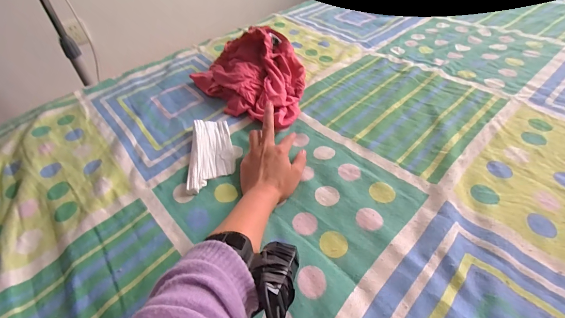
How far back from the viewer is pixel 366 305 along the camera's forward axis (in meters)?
0.312

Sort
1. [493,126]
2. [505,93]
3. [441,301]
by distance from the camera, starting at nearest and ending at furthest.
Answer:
[441,301], [493,126], [505,93]

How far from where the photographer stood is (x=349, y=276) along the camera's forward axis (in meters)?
0.335

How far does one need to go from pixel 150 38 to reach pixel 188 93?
882mm

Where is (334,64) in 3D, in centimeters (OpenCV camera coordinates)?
(12.5, -22.9, 70.9)

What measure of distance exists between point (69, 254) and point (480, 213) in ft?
1.752

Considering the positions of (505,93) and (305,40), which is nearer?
(505,93)

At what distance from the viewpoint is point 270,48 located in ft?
2.052

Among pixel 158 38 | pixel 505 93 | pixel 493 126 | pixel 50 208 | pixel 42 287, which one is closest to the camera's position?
pixel 42 287

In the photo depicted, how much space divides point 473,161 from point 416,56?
36.4 centimetres

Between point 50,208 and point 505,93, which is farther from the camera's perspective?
point 505,93

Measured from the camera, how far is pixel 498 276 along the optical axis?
324 mm

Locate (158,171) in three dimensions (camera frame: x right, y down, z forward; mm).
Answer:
(-204, 21, 481)

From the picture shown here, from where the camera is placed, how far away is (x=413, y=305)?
12.06 inches

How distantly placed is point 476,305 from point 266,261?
22.6cm

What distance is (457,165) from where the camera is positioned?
0.432 m

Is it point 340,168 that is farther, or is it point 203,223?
point 340,168

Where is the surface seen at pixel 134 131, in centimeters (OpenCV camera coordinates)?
(-27.9, -5.1, 55.2)

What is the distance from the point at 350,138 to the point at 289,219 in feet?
0.634

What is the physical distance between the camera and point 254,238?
0.329 meters

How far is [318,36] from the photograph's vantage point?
0.840 metres

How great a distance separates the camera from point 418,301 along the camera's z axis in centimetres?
30.8

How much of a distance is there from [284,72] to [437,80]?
0.322 meters
